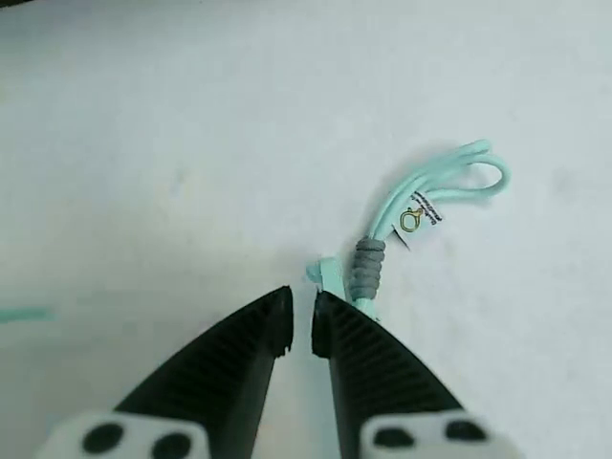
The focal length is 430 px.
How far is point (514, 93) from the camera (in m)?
0.271
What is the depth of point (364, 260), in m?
0.239
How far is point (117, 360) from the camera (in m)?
0.248
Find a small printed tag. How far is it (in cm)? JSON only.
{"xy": [419, 214], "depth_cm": 25.4}
